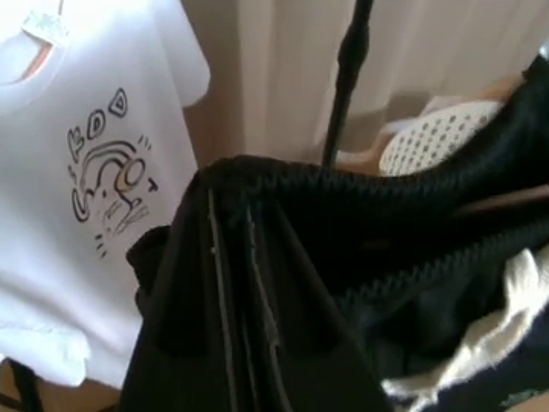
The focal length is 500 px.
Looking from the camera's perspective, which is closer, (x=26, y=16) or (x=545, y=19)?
(x=26, y=16)

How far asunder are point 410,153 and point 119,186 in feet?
2.68

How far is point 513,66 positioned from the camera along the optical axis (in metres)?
1.58

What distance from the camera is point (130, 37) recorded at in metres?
0.54

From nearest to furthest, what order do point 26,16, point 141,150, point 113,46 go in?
point 26,16, point 113,46, point 141,150

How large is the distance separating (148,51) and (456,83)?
110.2 centimetres

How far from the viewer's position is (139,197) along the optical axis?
69.1 centimetres

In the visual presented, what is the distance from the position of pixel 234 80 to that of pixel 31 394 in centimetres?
88.3

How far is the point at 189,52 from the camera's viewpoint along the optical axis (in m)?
0.69

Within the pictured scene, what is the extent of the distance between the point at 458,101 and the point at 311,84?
60.6cm

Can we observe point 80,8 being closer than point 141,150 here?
Yes

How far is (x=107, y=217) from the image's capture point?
0.65m

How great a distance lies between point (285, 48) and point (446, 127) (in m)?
0.44

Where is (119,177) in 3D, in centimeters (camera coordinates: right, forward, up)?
(-20.0, 62.4, 3.7)

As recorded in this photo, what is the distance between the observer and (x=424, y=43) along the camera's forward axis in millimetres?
1238

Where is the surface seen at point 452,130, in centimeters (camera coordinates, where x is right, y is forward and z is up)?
(40.7, 127.1, 17.6)

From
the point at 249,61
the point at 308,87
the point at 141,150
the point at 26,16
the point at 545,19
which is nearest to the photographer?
the point at 26,16

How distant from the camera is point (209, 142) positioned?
113.0cm

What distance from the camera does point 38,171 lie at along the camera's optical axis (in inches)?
16.75

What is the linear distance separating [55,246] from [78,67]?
174mm

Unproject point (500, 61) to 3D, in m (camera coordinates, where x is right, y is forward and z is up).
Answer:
(0.609, 1.515, 0.395)

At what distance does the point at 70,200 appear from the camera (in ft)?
1.56
